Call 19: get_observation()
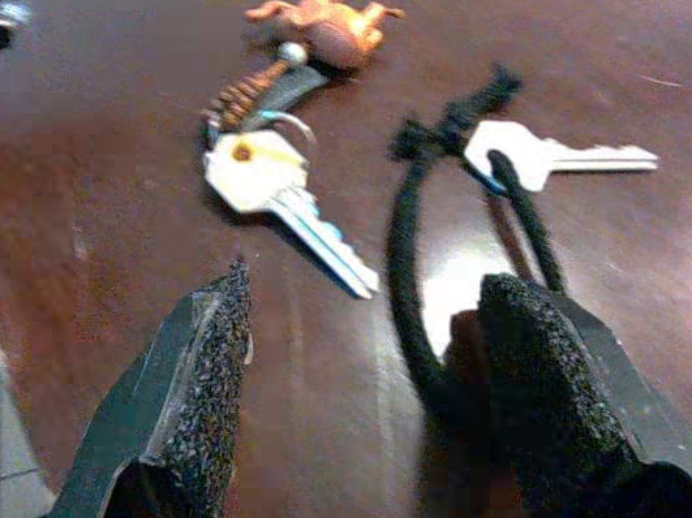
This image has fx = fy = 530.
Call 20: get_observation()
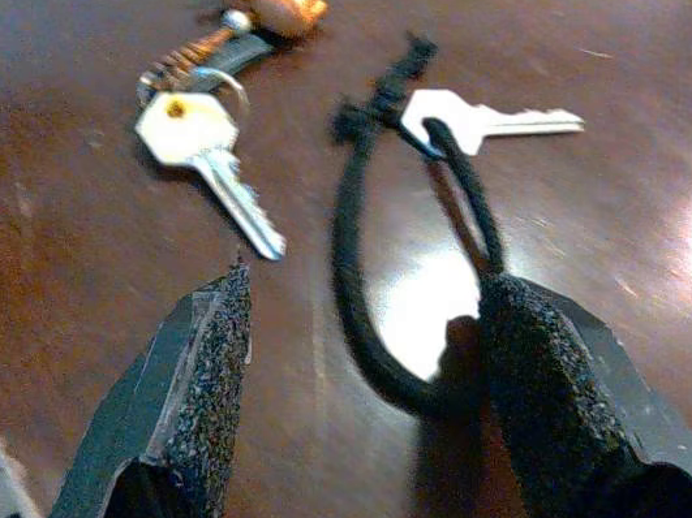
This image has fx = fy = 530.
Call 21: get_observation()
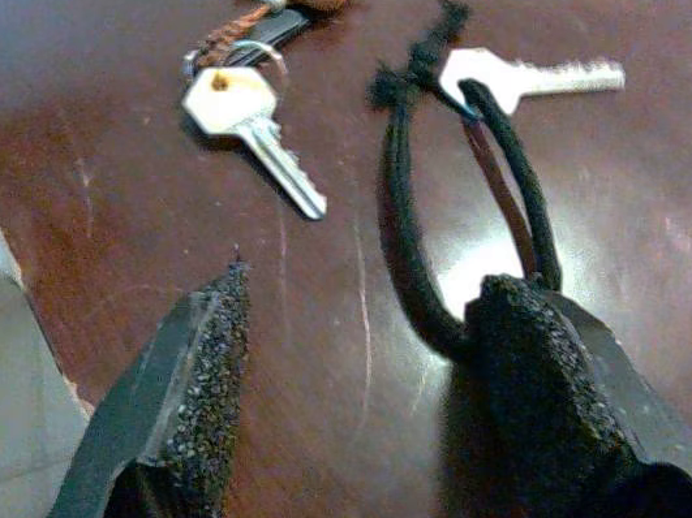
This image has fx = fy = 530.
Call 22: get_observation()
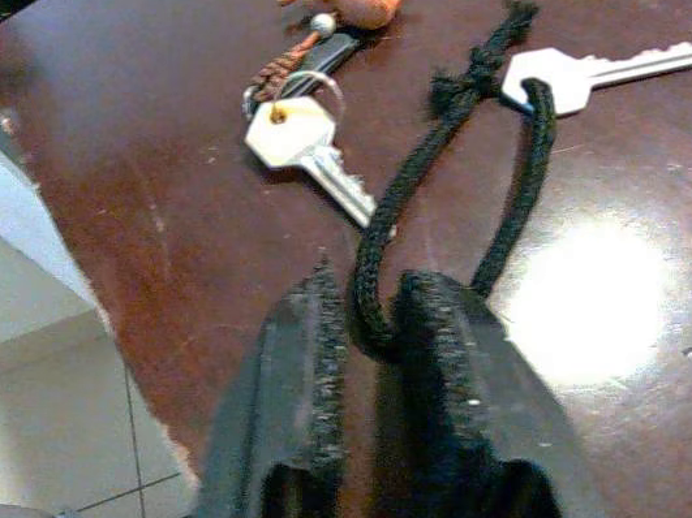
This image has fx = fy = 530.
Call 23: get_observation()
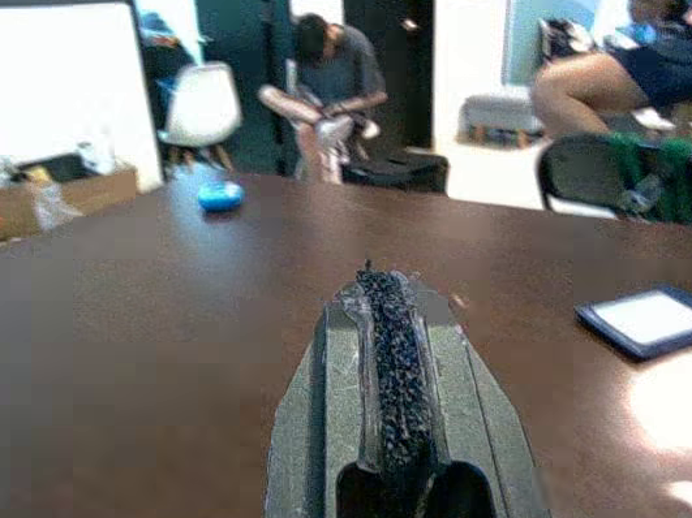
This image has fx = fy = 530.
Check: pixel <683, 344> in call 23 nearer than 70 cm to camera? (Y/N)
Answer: Y.
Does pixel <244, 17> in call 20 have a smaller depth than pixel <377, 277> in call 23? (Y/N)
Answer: N.
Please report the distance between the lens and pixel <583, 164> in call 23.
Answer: Approximately 93.1 cm.
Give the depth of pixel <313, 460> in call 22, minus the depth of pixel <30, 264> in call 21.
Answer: -4.8 cm.
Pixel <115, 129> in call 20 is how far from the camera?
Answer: Approximately 13.7 cm.
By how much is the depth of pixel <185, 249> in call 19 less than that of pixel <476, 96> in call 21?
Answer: 2.1 cm.
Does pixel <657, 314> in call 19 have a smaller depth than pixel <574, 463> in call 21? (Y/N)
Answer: N.
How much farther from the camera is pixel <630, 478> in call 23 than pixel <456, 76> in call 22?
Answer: 17.7 cm.
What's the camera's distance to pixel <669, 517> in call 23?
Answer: Approximately 29.9 cm.
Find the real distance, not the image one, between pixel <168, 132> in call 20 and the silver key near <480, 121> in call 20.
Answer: Approximately 8.6 cm.
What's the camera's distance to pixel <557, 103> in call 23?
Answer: Approximately 119.6 cm.
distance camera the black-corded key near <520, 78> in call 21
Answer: Approximately 15.1 cm.
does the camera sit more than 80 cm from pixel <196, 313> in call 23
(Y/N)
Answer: N.
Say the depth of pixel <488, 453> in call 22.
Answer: Approximately 6.7 cm.
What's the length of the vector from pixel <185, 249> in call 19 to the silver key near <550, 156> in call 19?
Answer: Approximately 10.0 cm.
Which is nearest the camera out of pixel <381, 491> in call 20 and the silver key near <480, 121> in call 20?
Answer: Pixel <381, 491> in call 20.
